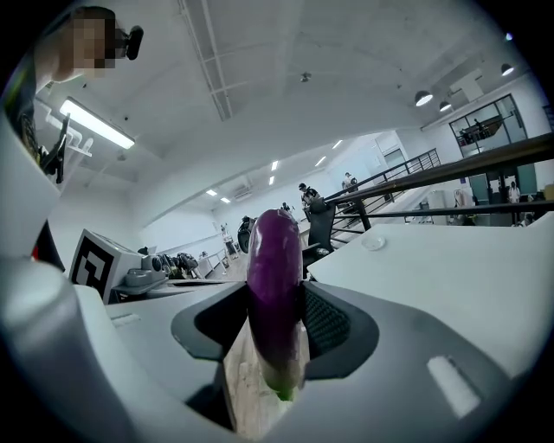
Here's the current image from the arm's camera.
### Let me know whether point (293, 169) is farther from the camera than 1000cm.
no

